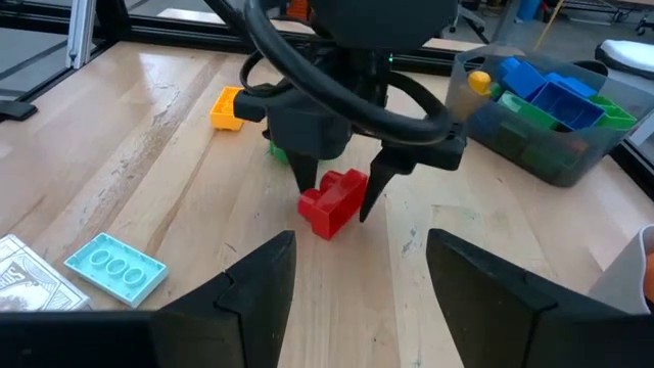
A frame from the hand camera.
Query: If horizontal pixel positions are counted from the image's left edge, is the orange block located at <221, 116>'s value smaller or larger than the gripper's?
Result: smaller
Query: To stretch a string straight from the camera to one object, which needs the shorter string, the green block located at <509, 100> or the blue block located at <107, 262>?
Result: the blue block
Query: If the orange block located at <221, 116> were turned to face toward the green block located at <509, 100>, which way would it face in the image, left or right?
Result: right
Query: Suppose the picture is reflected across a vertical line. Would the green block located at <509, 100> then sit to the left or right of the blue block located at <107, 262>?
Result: left
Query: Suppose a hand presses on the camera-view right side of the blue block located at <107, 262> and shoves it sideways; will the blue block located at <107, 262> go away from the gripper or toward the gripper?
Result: away from the gripper
